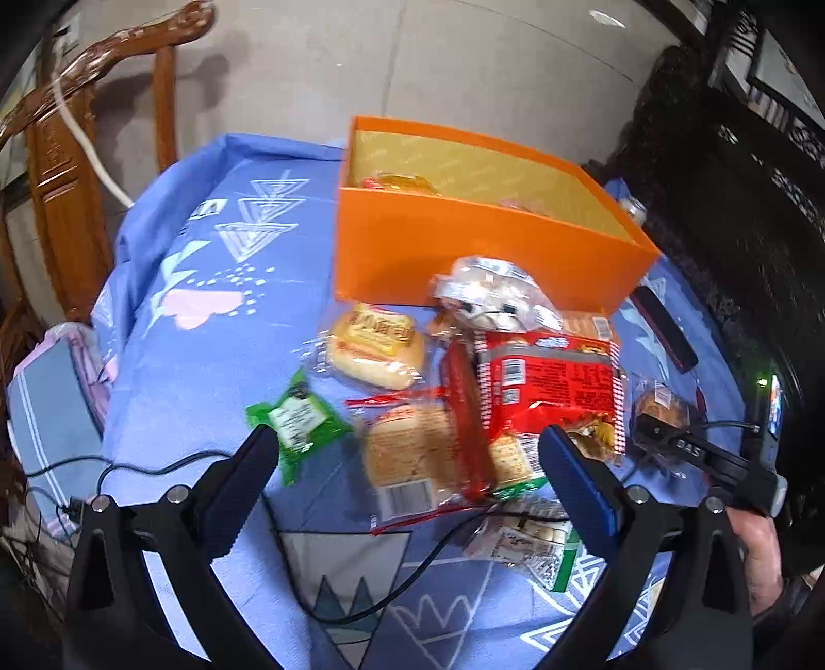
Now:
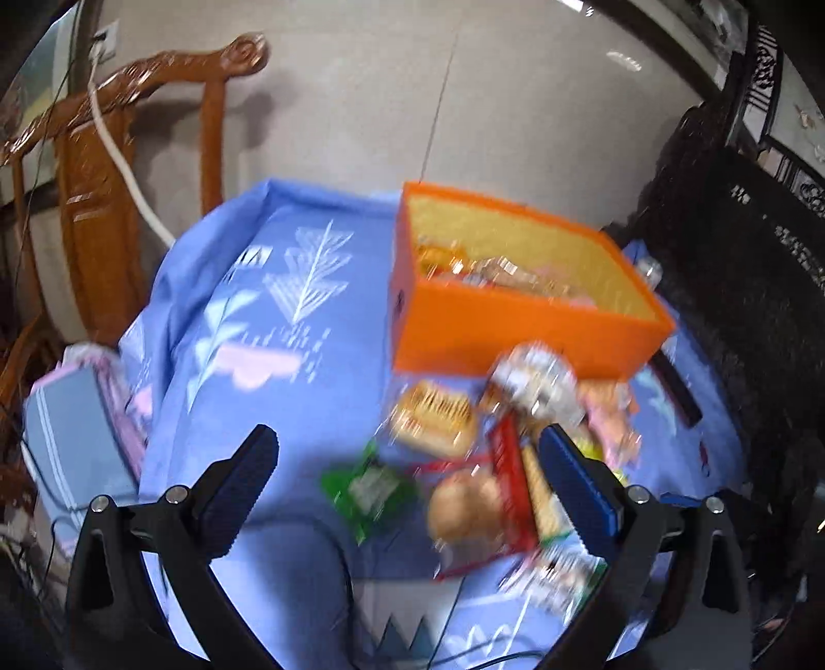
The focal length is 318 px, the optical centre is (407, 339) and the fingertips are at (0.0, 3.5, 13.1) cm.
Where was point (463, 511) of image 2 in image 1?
[405, 452]
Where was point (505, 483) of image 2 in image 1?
[456, 420]
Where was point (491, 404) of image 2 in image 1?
[441, 329]
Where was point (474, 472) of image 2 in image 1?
[419, 406]
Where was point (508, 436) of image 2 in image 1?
[459, 364]
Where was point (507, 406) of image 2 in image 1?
[459, 331]
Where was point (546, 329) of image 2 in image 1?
[509, 248]
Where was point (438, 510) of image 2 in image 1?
[376, 450]
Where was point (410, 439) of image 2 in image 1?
[343, 367]
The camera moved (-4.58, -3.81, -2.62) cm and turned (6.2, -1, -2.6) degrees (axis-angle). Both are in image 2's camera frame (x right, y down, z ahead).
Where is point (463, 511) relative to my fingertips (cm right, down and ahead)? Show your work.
In image 1: (405, 452)
Lens distortion: too large to triangulate
Estimated depth ~ 21.9 cm
Right of the camera ~ 4.3 cm
Down from the camera ~ 13.4 cm
Offset = (right, down, depth) - fingertips = (4.3, 13.4, 21.9) - (0.0, 3.5, 13.1) = (4.3, 9.9, 8.8) cm
Would the fingertips close on that exact spot? no
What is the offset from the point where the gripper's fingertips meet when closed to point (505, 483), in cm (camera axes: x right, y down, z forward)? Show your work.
In image 1: (456, 420)
Lens distortion: too large to triangulate
Estimated depth ~ 23.3 cm
Right of the camera ~ 8.0 cm
Down from the camera ~ 11.9 cm
Offset = (right, down, depth) - fingertips = (8.0, 11.9, 23.3) - (0.0, 3.5, 13.1) = (8.0, 8.4, 10.2) cm
Would the fingertips close on that exact spot? no
